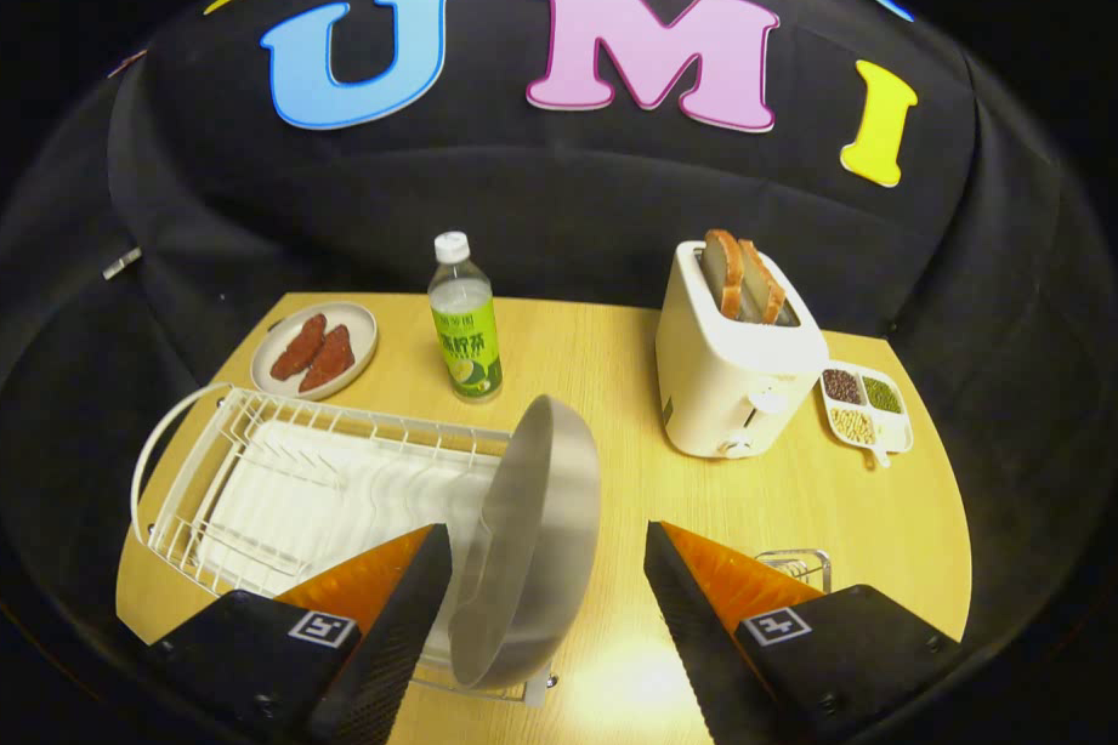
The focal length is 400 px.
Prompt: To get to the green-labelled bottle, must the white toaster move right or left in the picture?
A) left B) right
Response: A) left

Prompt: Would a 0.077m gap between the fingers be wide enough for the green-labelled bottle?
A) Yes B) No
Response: A) Yes

